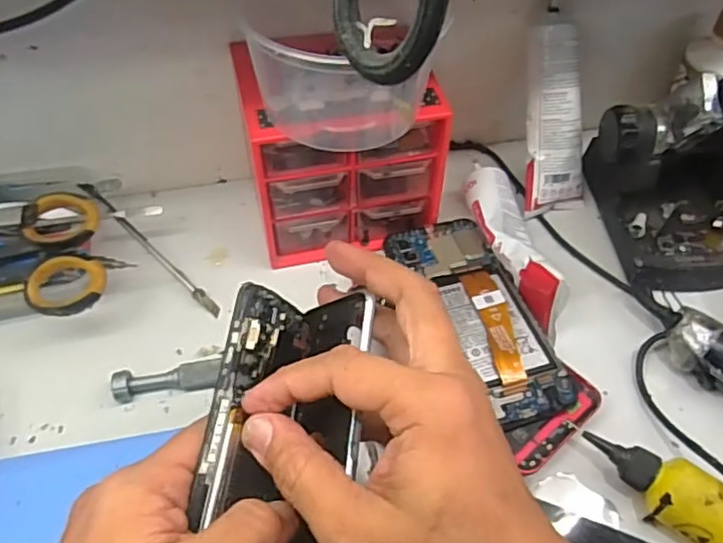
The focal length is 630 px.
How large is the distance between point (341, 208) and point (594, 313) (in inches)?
7.62

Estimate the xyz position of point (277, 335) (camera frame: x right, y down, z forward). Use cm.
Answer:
(-3.9, 3.0, 29.7)

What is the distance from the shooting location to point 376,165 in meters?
0.41

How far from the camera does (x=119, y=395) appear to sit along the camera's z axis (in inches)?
15.01

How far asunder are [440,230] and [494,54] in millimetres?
145

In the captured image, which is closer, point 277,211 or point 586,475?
point 586,475

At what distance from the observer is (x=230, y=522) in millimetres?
224

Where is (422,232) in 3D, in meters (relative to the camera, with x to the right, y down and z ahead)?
(0.044, -0.028, 0.449)

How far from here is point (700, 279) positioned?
42.8 centimetres

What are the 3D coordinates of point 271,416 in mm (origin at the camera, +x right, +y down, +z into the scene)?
(-37, 60, 264)

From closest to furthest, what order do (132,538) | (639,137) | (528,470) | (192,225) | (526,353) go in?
(132,538) < (528,470) < (526,353) < (639,137) < (192,225)

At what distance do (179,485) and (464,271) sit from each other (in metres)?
0.24

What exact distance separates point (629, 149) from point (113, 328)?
14.31 inches

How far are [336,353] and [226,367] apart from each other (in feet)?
0.15

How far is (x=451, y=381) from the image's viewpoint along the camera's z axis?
0.781 ft

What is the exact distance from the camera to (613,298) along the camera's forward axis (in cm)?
44.3

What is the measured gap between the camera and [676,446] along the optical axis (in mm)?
369

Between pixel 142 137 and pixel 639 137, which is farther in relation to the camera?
pixel 142 137

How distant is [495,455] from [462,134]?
0.35 m

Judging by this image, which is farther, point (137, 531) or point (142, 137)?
point (142, 137)

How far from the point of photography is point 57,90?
1.476ft

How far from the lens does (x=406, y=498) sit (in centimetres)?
22.3

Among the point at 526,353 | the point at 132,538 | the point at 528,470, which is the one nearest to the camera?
the point at 132,538
